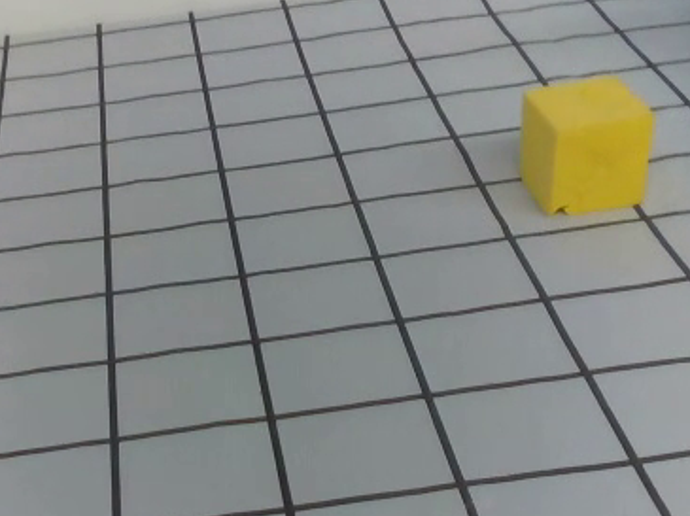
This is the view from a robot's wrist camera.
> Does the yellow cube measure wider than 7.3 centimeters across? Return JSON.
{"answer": false}
